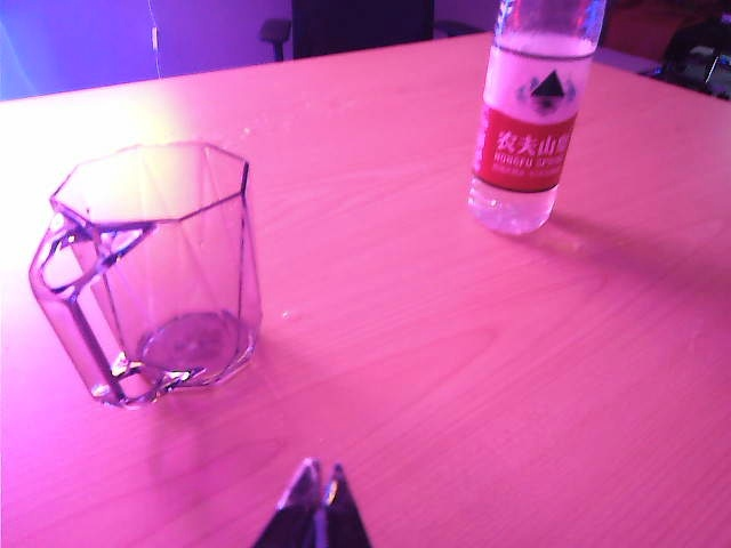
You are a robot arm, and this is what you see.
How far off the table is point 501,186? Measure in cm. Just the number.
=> 4.0
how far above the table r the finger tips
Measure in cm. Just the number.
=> 11.9
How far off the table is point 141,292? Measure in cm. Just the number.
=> 7.7
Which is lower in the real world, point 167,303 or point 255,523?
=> point 255,523
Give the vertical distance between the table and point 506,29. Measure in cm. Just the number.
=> 14.1
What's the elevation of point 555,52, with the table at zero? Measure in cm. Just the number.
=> 13.2
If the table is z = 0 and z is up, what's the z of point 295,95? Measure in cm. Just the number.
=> 0.0
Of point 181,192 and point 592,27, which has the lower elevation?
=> point 181,192
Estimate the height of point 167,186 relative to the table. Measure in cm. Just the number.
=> 8.2
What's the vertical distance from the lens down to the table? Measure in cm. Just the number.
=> 20.6
